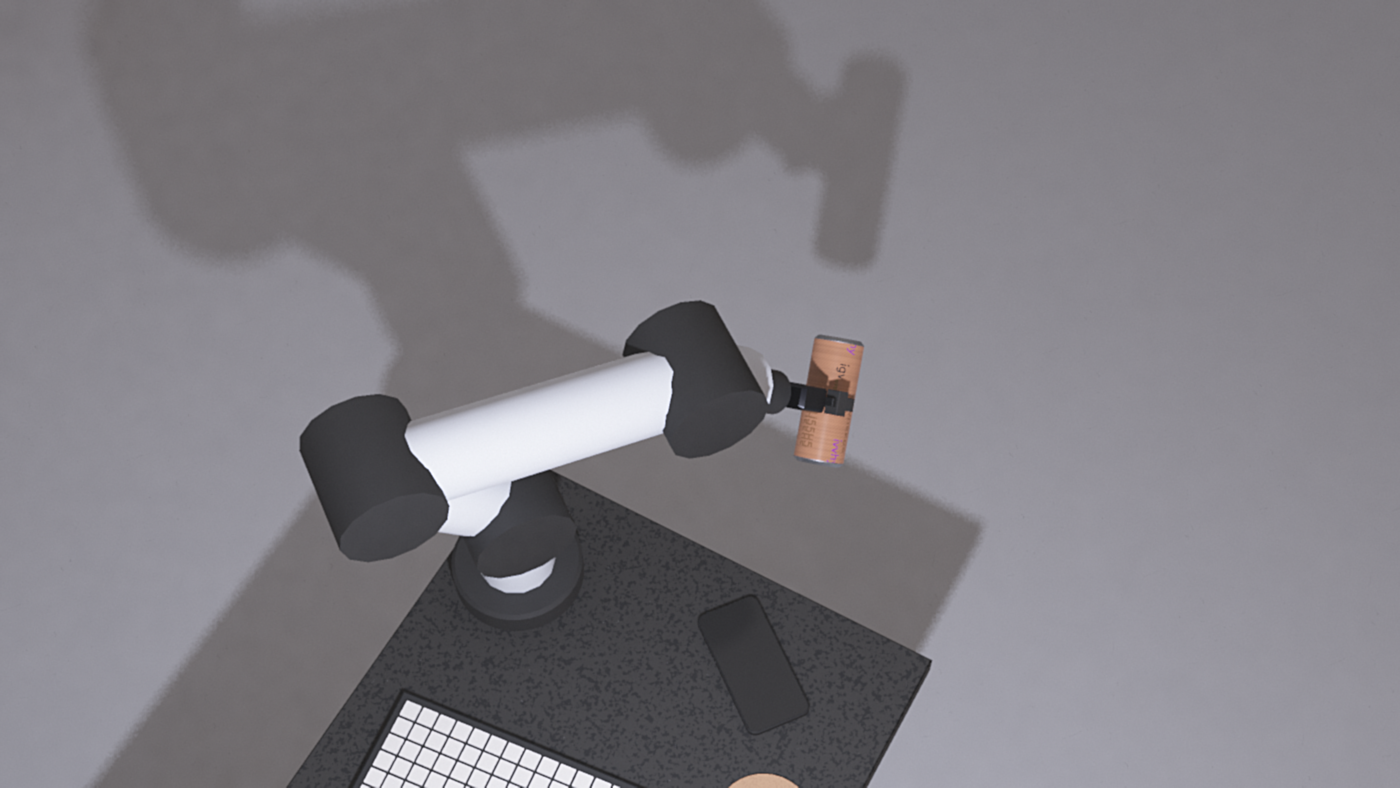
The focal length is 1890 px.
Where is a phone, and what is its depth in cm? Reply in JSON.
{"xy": [753, 665], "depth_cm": 192.9}
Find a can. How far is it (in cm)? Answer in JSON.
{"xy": [832, 374], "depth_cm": 195.9}
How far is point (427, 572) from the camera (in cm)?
268.8
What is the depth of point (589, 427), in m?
1.749
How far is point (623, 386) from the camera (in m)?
1.763
